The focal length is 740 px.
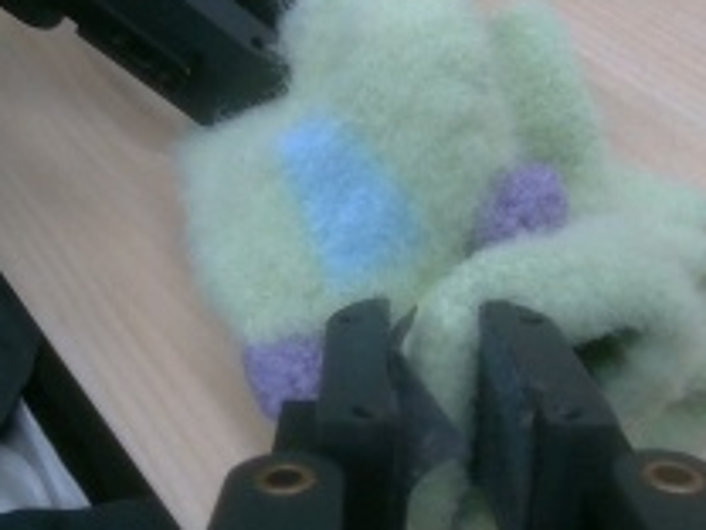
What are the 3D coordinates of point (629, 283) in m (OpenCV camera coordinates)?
(0.035, 0.002, 0.091)

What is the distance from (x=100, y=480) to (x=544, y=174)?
0.217 m

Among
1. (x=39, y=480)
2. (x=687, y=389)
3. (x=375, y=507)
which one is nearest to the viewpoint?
(x=375, y=507)

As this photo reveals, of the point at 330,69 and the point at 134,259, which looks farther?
the point at 134,259

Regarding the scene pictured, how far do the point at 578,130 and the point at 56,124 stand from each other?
152 mm

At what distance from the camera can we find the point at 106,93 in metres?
0.214

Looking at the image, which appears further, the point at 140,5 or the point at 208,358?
the point at 208,358

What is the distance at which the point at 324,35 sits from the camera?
120 millimetres

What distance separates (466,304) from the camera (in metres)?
0.092

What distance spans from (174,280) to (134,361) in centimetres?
2.2

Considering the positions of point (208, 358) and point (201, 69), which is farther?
point (208, 358)

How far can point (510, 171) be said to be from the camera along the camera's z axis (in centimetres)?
10.8

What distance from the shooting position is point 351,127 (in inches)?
4.24

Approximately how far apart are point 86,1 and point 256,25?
0.108ft

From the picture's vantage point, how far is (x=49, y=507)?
25.8cm

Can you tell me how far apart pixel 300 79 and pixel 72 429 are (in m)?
0.200

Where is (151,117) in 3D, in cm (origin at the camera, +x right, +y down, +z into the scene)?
(-5.5, -4.0, 20.6)

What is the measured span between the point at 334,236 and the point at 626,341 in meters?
0.041

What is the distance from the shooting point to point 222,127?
0.139 metres

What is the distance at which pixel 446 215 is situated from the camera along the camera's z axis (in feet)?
0.338

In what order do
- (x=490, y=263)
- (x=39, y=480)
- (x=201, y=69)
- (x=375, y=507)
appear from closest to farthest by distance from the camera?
1. (x=375, y=507)
2. (x=490, y=263)
3. (x=201, y=69)
4. (x=39, y=480)

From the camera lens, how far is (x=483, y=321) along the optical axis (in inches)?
3.48

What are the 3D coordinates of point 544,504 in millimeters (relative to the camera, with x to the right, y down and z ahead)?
(18, 22, 68)
